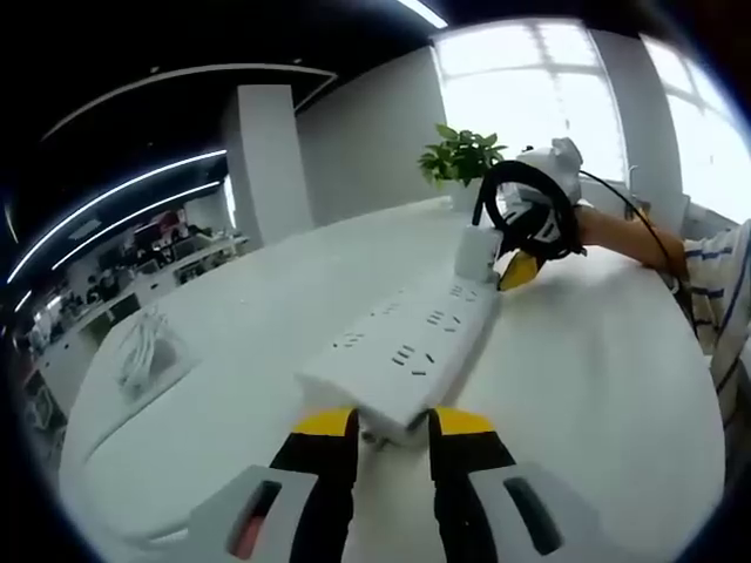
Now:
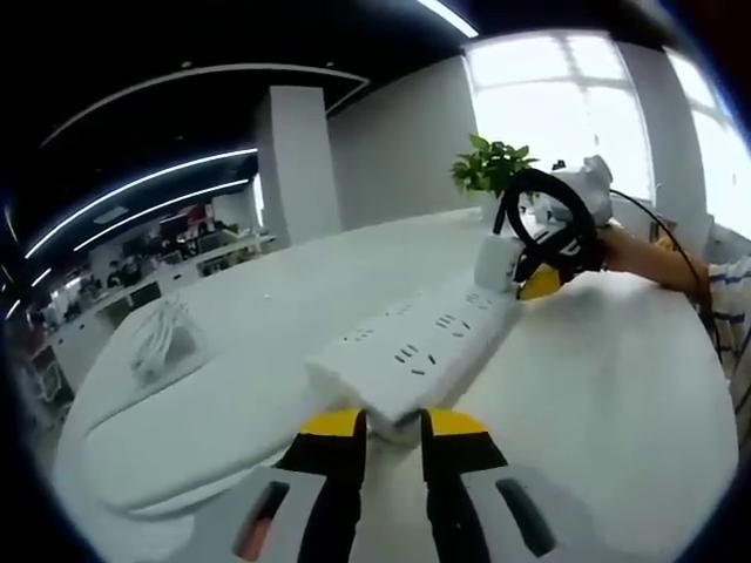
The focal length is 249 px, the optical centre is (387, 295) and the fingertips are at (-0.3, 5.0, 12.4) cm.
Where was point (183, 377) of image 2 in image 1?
[167, 388]
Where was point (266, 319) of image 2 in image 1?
[243, 322]
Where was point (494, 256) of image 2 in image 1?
[474, 247]
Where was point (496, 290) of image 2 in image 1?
[478, 280]
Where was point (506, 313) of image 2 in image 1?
[491, 304]
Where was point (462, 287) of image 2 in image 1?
[444, 281]
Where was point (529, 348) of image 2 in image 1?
[516, 339]
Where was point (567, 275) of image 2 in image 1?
[542, 260]
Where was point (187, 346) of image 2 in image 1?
[168, 357]
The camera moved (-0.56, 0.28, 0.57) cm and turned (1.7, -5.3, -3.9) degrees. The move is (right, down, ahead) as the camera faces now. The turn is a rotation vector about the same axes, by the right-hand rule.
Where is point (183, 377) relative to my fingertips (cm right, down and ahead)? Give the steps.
In image 1: (167, 388)
Lens distortion: too large to triangulate
Depth by eye: about 18.6 cm
Right of the camera: about -21.6 cm
Down from the camera: about 8.6 cm
Offset = (right, down, depth) - fingertips = (-21.6, 8.6, 18.6) - (-0.3, 5.0, 12.4) = (-21.3, 3.6, 6.2) cm
Between the fingers? no
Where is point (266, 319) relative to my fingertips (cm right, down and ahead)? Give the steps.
In image 1: (243, 322)
Lens distortion: too large to triangulate
Depth by eye: about 29.9 cm
Right of the camera: about -15.8 cm
Down from the camera: about 3.1 cm
Offset = (right, down, depth) - fingertips = (-15.8, 3.1, 29.9) - (-0.3, 5.0, 12.4) = (-15.5, -1.9, 17.5) cm
Between the fingers? no
